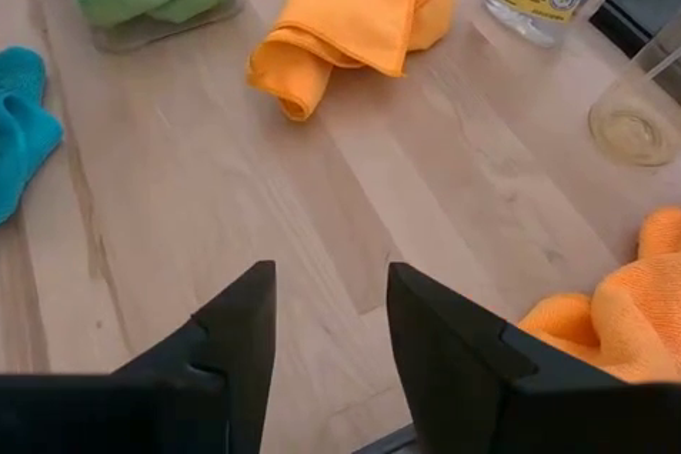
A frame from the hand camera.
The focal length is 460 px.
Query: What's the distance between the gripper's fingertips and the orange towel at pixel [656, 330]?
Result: about 24.7 cm
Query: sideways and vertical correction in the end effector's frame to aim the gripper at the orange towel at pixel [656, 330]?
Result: right by 19.2 cm; down by 10.2 cm
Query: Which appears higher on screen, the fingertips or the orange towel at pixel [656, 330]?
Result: the fingertips
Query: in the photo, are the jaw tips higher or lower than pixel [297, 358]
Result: higher
